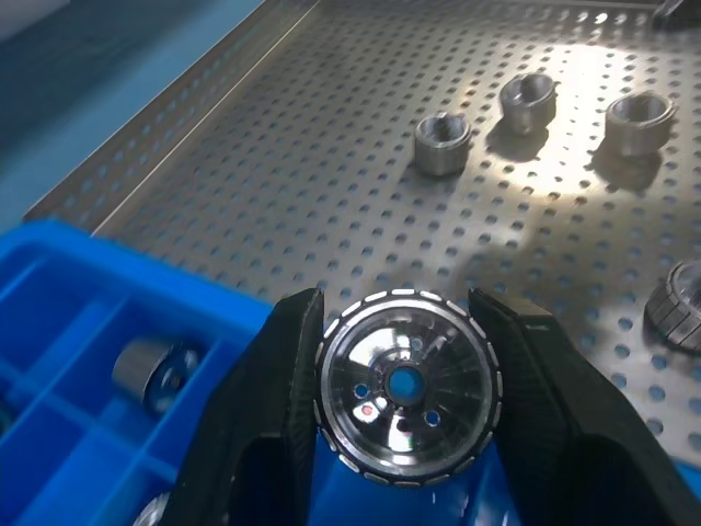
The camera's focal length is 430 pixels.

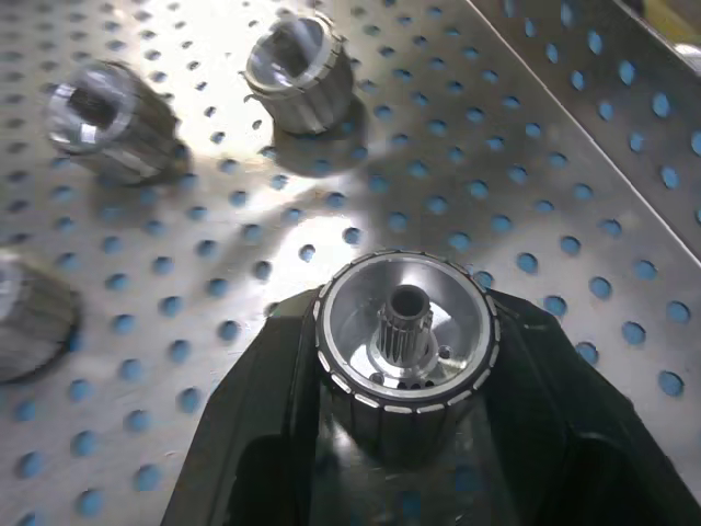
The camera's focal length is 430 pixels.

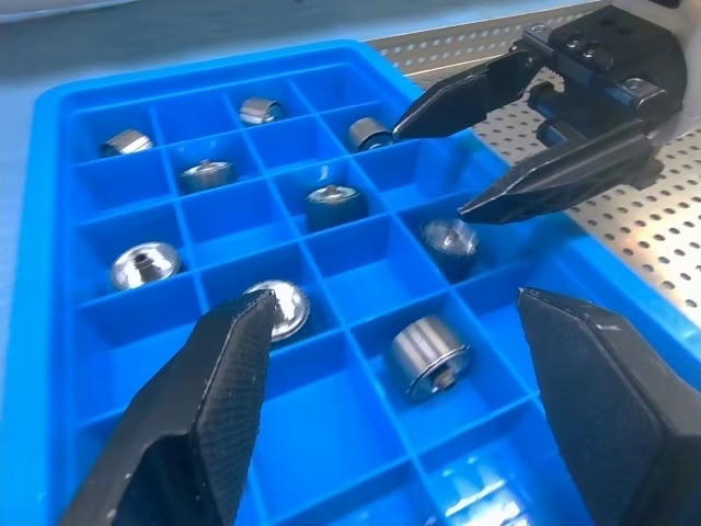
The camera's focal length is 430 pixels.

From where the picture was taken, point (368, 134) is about 28 centimeters away.
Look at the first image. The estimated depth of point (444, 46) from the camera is 37 centimeters.
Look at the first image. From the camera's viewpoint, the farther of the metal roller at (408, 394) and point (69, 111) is point (69, 111).
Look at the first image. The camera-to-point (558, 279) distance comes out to 22 centimeters.
